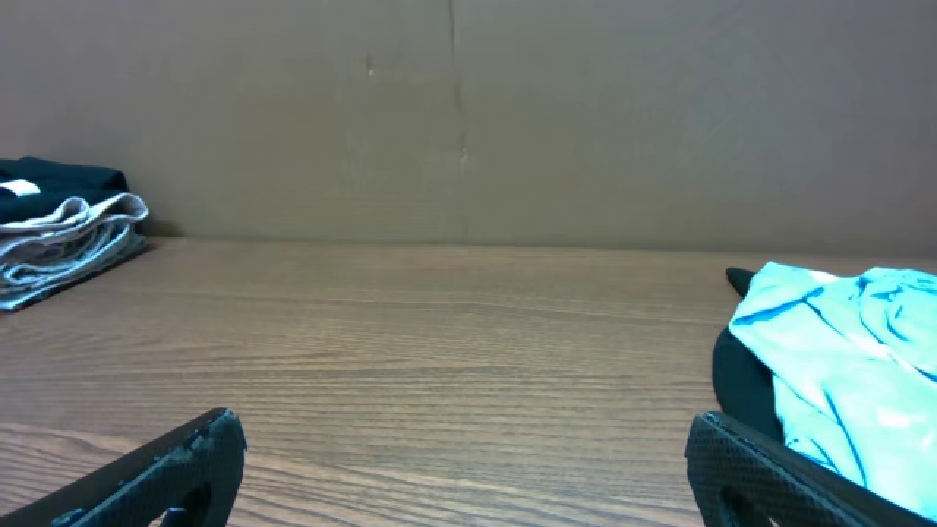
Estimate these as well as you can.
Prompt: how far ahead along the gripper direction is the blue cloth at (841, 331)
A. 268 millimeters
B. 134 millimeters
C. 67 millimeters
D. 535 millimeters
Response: A

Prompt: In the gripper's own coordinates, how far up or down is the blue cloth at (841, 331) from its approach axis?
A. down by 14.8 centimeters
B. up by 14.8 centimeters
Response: A

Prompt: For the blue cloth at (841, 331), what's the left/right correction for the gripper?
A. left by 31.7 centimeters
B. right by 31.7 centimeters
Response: B

